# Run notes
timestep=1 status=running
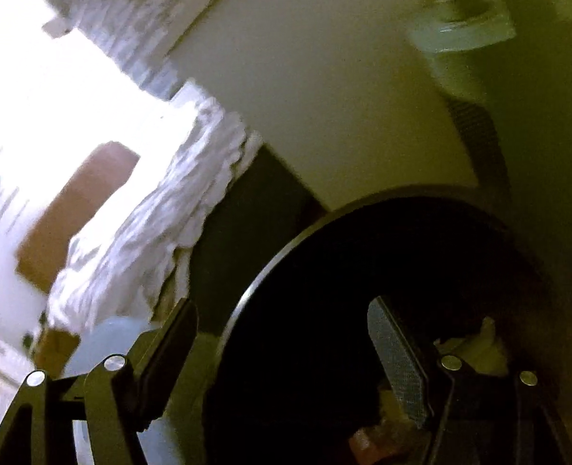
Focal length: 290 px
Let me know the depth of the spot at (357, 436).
About 27.6 cm

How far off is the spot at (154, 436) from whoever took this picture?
About 14.2 cm

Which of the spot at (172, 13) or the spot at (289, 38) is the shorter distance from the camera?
The spot at (289, 38)

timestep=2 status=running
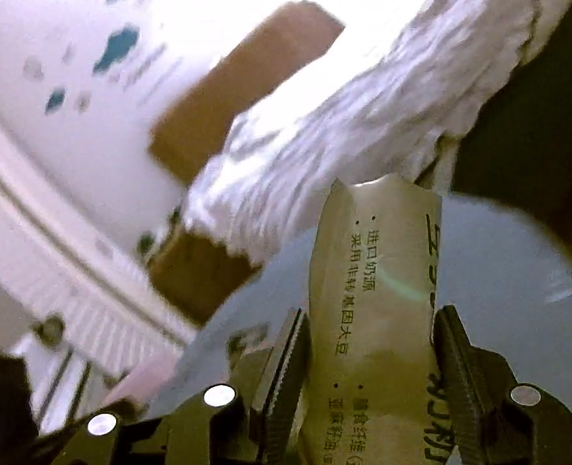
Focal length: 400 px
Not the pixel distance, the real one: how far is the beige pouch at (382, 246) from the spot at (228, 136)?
About 236.0 cm

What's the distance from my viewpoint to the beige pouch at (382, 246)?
About 12.0 cm

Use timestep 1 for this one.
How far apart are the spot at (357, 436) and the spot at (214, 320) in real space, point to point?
About 43.8 cm

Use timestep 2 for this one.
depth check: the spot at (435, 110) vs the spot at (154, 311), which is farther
The spot at (154, 311)

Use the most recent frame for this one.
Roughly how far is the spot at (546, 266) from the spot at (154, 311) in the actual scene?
About 184.0 cm

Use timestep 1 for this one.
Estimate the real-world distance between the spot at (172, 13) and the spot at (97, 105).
About 132.4 cm

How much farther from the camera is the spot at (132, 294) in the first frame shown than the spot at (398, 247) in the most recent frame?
48.1 cm

